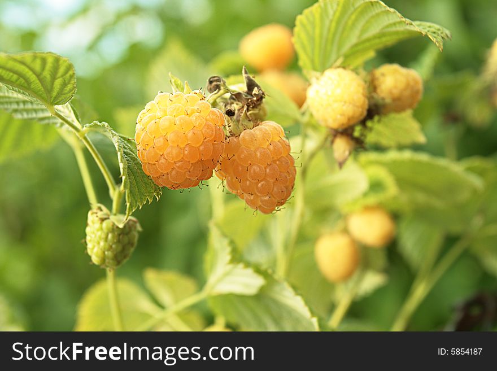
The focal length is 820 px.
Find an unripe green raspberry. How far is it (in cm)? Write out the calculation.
Location: (109, 238)
Endpoints: (95, 207), (121, 264)
Size in pixels = √((121 − 95)² + (264 − 207)²) = 63 px
True size ≈ 1.4 cm
Depth = focal length × true size / size in pixels = 820 × 1.4 / 63 = 18.2 cm
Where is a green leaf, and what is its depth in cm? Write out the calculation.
Location: (425, 178)
Endpoints: (358, 159), (480, 188)
Size in pixels = √((480 − 358)² + (188 − 159)²) = 125 px
True size ≈ 4.0 cm
Depth = focal length × true size / size in pixels = 820 × 4.0 / 125 = 26.2 cm
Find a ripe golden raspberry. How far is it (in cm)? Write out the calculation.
Location: (179, 139)
Endpoints: (174, 188), (184, 94)
Size in pixels = √((184 − 174)² + (188 − 94)²) = 95 px
True size ≈ 1.9 cm
Depth = focal length × true size / size in pixels = 820 × 1.9 / 95 = 16.4 cm
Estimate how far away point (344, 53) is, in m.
0.203
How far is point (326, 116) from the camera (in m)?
0.190
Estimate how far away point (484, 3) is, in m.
0.367
